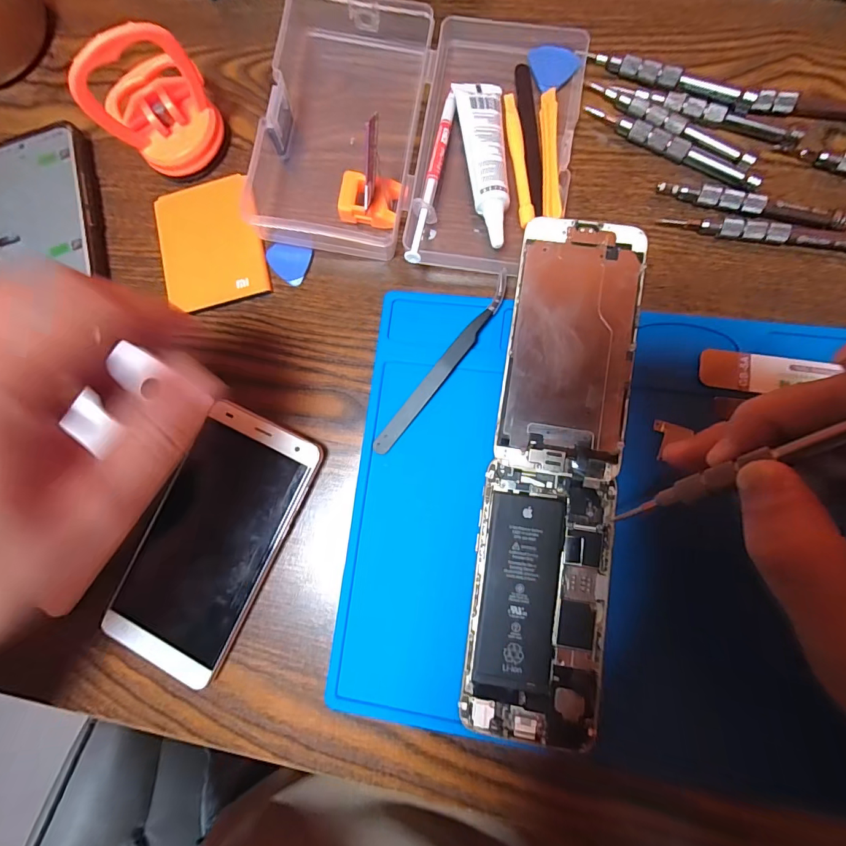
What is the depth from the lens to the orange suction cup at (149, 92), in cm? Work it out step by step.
Edges: (89, 41), (219, 152)
Physical span across the line of sight: about 9.9 cm
Span in pixels = sqrt((219 - 89)^2 + (152 - 41)^2) = 171 px
Focal length: about 420 px
Distance = focal length * physical span / span in pixels = 420 * 9.9 / 171 = 24.3 cm
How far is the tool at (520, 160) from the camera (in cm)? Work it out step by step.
Edges: (506, 93), (527, 225)
Physical span across the line of sight: about 7.7 cm
Span in pixels = sqrt((527 - 506)^2 + (225 - 93)^2) = 134 px
Distance = focal length * physical span / span in pixels = 420 * 7.7 / 134 = 24.1 cm
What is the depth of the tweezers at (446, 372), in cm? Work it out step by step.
Edges: (506, 284), (377, 454)
Physical span across the line of sight: about 11.8 cm
Span in pixels = sqrt((506 - 377)^2 + (454 - 284)^2) = 213 px
Distance = focal length * physical span / span in pixels = 420 * 11.8 / 213 = 23.3 cm
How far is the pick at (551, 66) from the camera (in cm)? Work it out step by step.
Edges: (527, 62), (583, 62)
Physical span across the line of sight: about 3.4 cm
Span in pixels = 583 - 527 = 56 px
Distance = focal length * physical span / span in pixels = 420 * 3.4 / 56 = 25.5 cm
